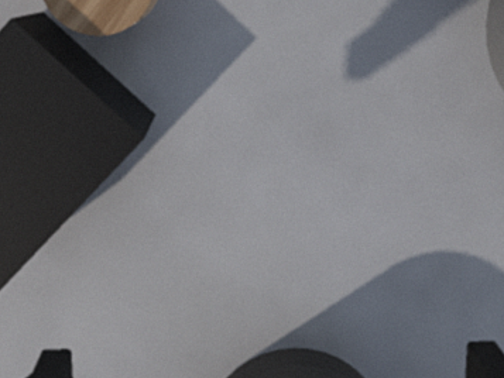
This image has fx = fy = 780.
Q1. For alignment with the block seen at (12, 148), what lateral step should the arm take (inches)?
A1. Left: 2.4 inches

Q2. Right or left: which way to slide the gripper toward the spot at (479, 43)?
A2. Right

Q3. What depth would a depth sensor at the camera report for the block seen at (12, 148) (inches)?
A3. 7.6 inches

Q4. How far should the fingers shift up or down, in the wrist frame, to be in line with the block seen at (12, 148) (inches)?
A4. Up: 1.3 inches

Q5. i need the depth for the spot at (479, 43)
Measure in inches.
A5. 8.8 inches

